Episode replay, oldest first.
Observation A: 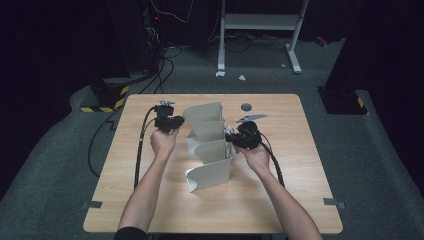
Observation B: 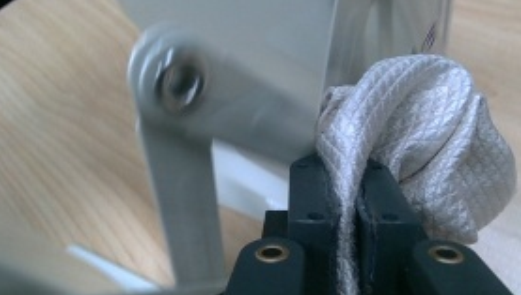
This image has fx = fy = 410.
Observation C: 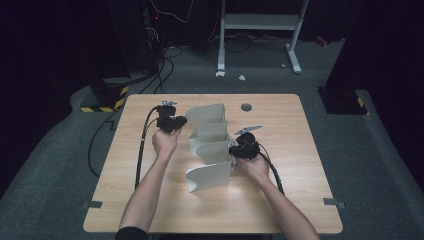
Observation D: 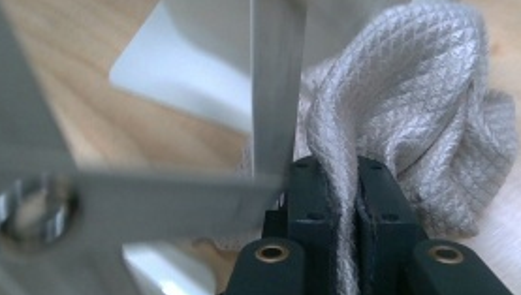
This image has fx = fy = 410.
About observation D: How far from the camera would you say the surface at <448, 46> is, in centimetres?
Around 10.3 cm.
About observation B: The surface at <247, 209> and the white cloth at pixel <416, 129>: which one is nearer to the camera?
It looks like the white cloth at pixel <416, 129> is nearer.
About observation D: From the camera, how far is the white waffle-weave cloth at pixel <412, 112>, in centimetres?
10.8 cm from the camera.
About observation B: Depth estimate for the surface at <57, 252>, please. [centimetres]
It's about 24.3 cm away.
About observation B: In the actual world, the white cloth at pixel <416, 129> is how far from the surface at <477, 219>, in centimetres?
Around 3.6 cm.
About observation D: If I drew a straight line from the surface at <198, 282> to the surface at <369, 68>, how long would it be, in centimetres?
~8.3 cm
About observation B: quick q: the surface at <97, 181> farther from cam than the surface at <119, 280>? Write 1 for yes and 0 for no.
1
